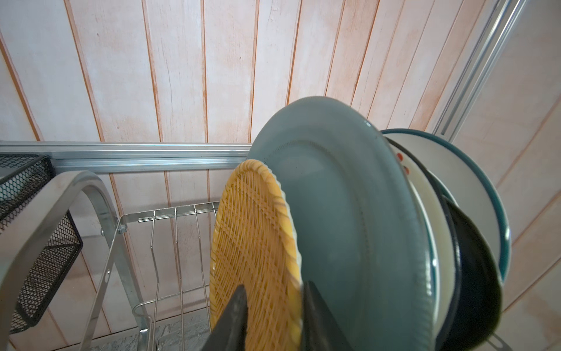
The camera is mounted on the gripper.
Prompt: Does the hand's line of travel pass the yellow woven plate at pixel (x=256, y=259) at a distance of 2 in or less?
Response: Yes

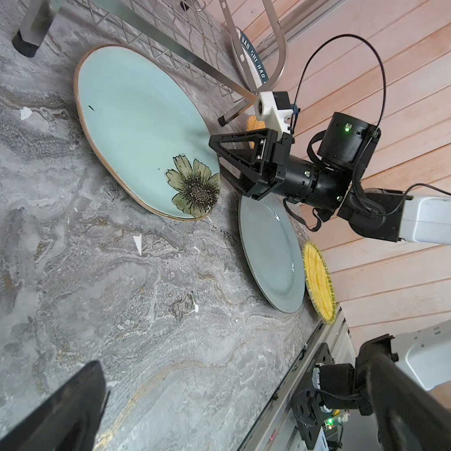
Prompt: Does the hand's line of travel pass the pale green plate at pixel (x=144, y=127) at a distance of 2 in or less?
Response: No

